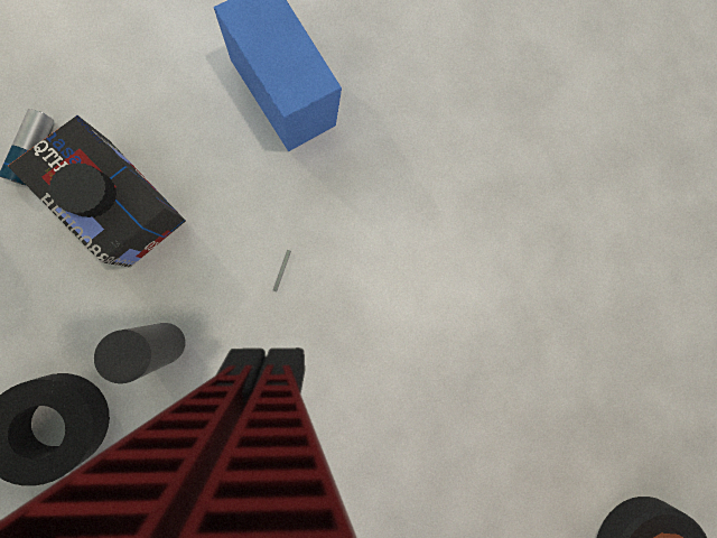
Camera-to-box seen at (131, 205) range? Around 22.2 cm
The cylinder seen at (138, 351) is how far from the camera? Around 19.9 cm
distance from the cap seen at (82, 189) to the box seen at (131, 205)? Around 2.5 cm
